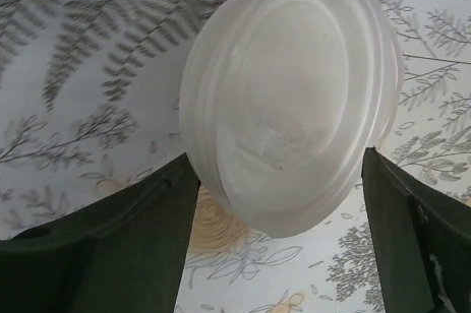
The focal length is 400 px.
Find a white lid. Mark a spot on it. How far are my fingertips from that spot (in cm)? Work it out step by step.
Where the fingertips would meet: pixel (280, 162), depth ≈ 14.9 cm
White lid: pixel (291, 81), depth ≈ 14.6 cm
Ahead = object depth − fingertip depth = 14.6 − 14.9 = -0.3 cm
Right of the fingertips ≈ 0.4 cm
Down from the fingertips ≈ -3.0 cm
Total distance = √(ahead² + right² + down²) = √((-0.3)² + 0.4² + (-3.0)²) = 3.0 cm
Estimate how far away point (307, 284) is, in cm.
22.2
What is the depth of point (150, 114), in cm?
16.3
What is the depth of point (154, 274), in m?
0.099
